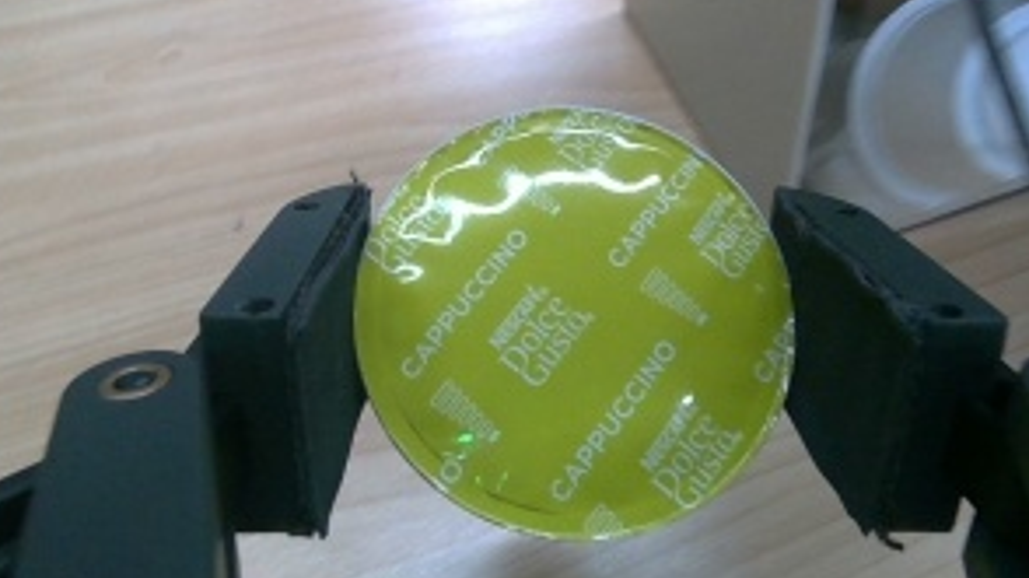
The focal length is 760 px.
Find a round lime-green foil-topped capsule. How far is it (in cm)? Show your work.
Position in the image: (575, 317)
Endpoints: (358, 324), (792, 324)
Size in pixels = 792 - 358 = 434 px
Real size: about 4.8 cm
Distance from the camera = focal length * real size / size in pixels = 760 * 4.8 / 434 = 8.4 cm
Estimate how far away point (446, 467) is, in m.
0.078
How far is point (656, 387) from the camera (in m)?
0.081
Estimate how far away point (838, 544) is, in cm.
16.8
